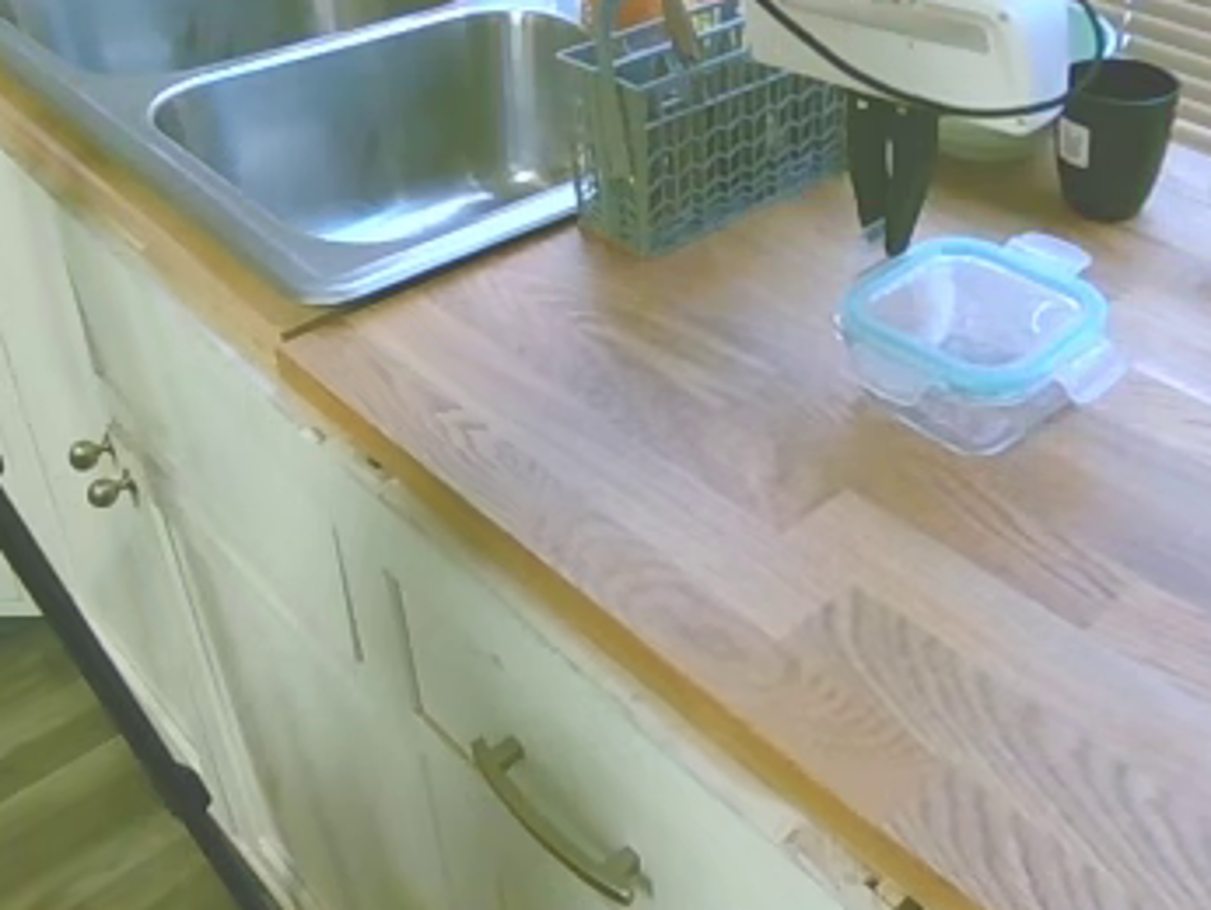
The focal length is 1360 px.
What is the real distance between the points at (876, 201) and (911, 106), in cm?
6.8
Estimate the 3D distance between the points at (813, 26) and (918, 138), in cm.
8.7
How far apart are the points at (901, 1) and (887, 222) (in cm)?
13.4
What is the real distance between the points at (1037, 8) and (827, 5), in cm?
13.4
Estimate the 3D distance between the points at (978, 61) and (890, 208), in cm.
11.9
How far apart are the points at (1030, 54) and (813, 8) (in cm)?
14.5
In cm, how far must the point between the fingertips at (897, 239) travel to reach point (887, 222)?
1.9
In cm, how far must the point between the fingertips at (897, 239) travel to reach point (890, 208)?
2.8
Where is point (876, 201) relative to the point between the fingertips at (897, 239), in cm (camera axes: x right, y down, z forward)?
-1.3, -2.2, -1.5
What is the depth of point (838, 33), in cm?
75.6
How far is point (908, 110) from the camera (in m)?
0.75
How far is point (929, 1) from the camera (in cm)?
70.6
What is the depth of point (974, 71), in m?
0.70
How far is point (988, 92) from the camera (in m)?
0.70
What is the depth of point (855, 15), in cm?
74.3
